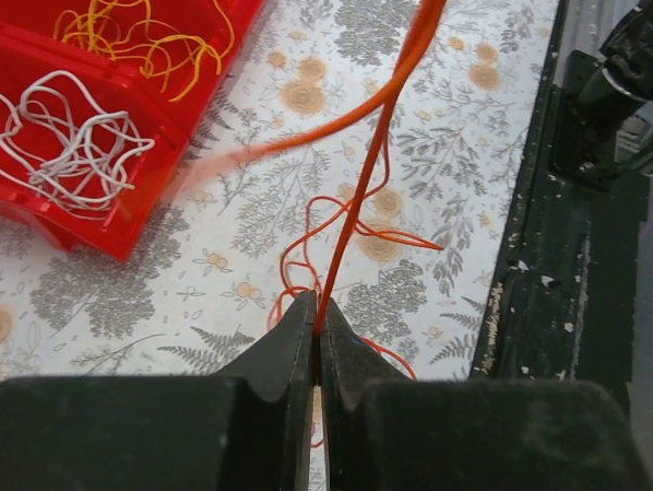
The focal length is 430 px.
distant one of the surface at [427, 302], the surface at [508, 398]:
The surface at [427, 302]
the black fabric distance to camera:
No black fabric visible
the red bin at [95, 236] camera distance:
29.2 cm
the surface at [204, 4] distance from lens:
37.6 cm
